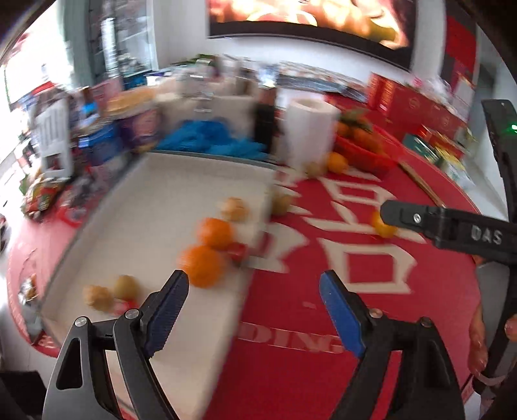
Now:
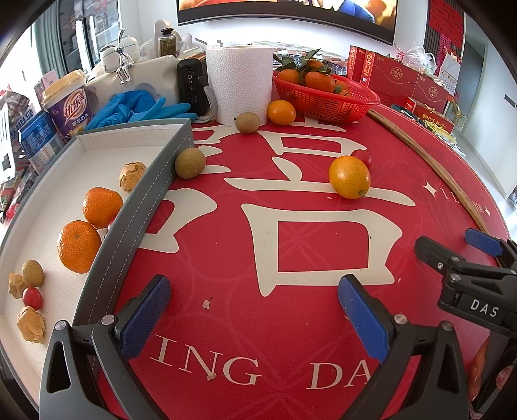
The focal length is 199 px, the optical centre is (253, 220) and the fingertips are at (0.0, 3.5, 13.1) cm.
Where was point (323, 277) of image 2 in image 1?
[372, 288]
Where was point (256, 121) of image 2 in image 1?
[319, 169]
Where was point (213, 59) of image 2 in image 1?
[296, 117]
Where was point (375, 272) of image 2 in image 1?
[400, 286]
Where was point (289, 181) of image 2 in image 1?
[346, 223]
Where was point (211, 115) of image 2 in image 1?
[281, 157]
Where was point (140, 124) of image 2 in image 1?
[228, 159]
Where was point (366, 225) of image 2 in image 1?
[395, 256]
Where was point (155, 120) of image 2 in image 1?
[244, 159]
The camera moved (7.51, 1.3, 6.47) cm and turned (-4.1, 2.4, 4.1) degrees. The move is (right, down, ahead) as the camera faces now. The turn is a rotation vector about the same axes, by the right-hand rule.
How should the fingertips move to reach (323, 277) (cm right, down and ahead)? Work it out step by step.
In image 1: (372, 288)
Lens distortion: too large to triangulate
Depth ≈ 11.4 cm
Right of the camera ≈ 4.3 cm
Down from the camera ≈ 3.5 cm
From the fingertips = (right, down, depth) − fingertips = (4.3, 3.5, 11.4) − (0.0, 3.5, 13.1) = (4.3, 0.0, -1.7) cm
Would closing now pinch that exact spot? maybe
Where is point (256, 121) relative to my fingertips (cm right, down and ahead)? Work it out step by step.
In image 1: (319, 169)
Lens distortion: too large to triangulate
Depth ≈ 19.7 cm
Right of the camera ≈ 0.3 cm
Down from the camera ≈ -10.7 cm
From the fingertips = (right, down, depth) − fingertips = (0.3, -10.7, 19.7) − (0.0, 3.5, 13.1) = (0.3, -14.2, 6.6) cm
Would closing now pinch that exact spot? no
